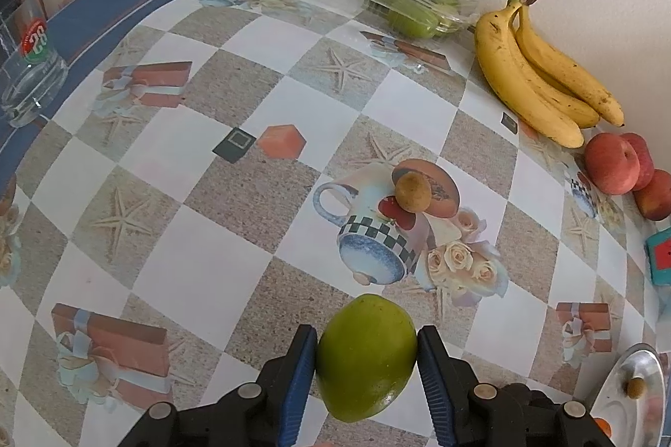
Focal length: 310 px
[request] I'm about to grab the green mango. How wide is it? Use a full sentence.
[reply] From the image, the width of the green mango is estimated at 3.6 cm.
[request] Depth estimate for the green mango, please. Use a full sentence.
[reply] In this image, the depth of the green mango is roughly 10.1 cm.
